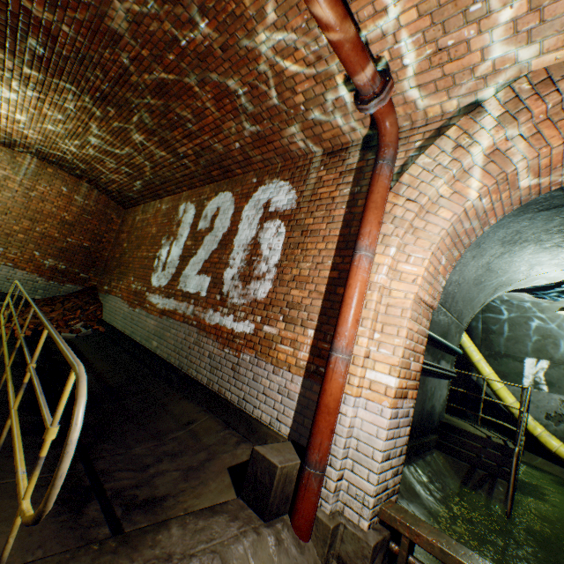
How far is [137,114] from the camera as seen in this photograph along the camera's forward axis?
500 centimetres

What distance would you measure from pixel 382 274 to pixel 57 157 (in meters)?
9.65

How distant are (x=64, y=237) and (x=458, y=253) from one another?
10.9 metres

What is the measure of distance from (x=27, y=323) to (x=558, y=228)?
7797 mm

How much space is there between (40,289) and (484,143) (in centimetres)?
1140

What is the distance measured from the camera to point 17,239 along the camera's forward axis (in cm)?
836

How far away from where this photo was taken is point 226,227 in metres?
5.24

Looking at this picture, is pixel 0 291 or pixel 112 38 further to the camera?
pixel 0 291

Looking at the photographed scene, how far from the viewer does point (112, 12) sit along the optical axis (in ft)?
10.6

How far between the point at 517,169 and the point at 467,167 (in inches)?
15.0

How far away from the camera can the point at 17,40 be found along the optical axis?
3.93 meters

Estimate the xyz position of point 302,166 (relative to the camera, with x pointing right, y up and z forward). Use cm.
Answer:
(32, 176, 431)

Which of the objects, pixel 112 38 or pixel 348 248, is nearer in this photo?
pixel 348 248

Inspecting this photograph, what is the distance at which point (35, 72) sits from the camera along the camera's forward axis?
455 centimetres

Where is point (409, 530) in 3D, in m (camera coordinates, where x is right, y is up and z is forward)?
(1.06, -2.08, 2.35)

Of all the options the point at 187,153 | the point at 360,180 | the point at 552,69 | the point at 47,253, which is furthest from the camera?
the point at 47,253

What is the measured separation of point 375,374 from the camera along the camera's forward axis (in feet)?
8.91

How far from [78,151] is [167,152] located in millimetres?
3230

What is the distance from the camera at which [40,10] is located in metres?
3.38

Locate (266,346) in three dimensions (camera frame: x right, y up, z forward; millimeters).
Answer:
(-202, -847, 3689)

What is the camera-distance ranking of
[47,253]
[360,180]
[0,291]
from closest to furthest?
[360,180] < [0,291] < [47,253]

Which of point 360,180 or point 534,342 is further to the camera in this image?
point 534,342

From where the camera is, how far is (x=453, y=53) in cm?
253
